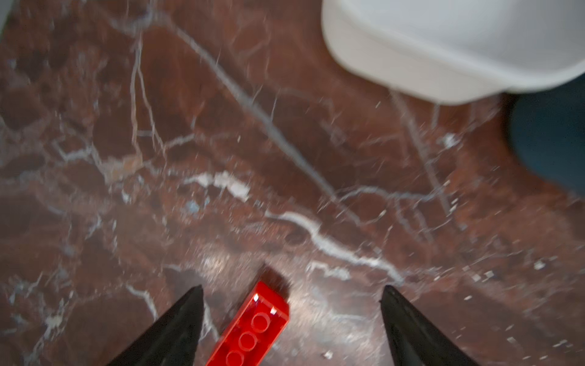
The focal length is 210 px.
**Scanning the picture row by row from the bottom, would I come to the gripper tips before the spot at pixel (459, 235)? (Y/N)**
Y.

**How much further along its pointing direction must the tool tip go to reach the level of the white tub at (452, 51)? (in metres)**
About 0.058 metres, forward only.

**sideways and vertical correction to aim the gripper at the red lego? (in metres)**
Jog 0.023 metres left and 0.066 metres down.

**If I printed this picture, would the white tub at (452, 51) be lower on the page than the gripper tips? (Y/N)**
N.

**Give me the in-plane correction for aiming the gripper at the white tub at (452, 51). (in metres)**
You'd go 0.082 metres right and 0.096 metres up.

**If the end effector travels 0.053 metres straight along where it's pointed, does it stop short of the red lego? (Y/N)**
N

